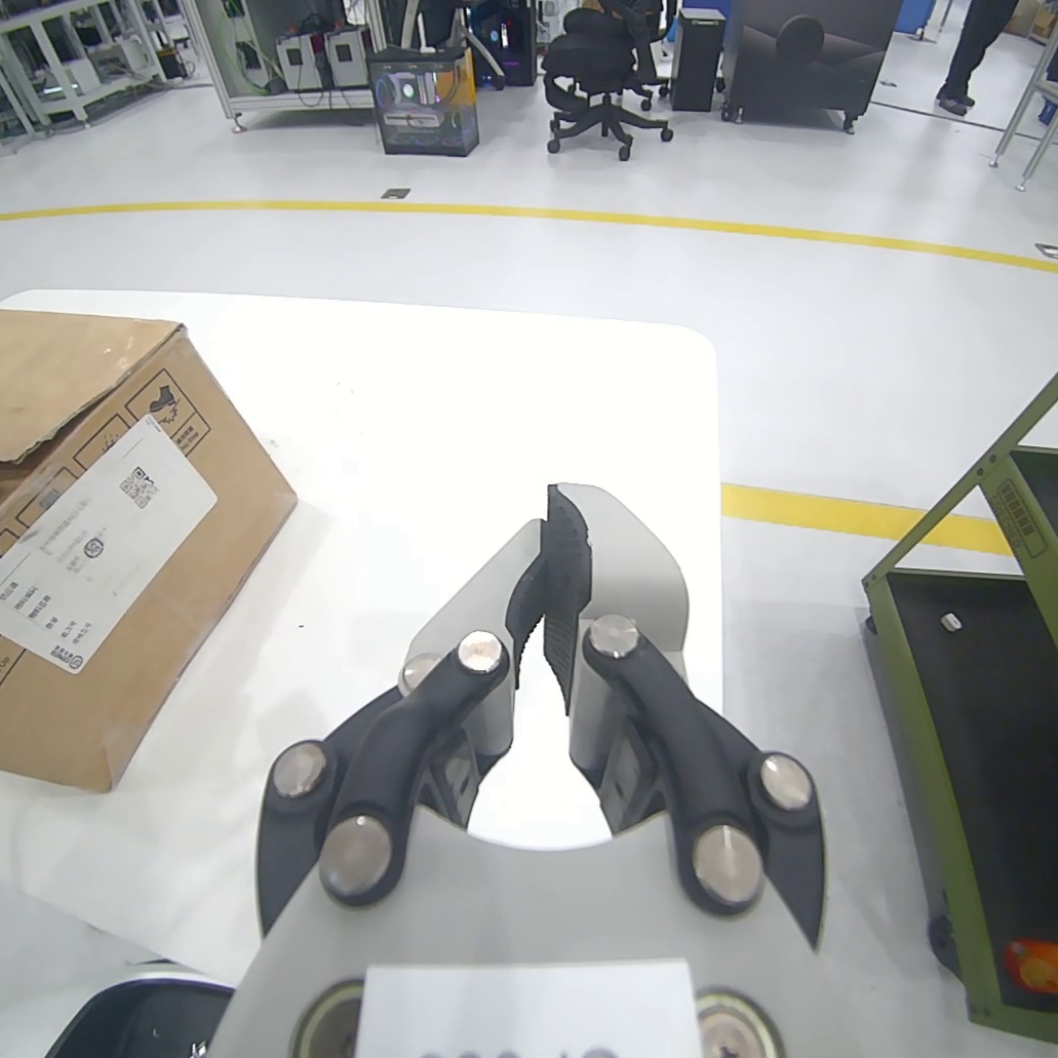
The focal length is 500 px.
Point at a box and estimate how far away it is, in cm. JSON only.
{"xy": [89, 491], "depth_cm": 25.1}
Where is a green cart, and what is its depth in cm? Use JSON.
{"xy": [1045, 576], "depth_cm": 54.5}
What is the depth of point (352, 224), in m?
2.09
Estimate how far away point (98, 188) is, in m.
2.49
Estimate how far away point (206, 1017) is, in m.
0.46
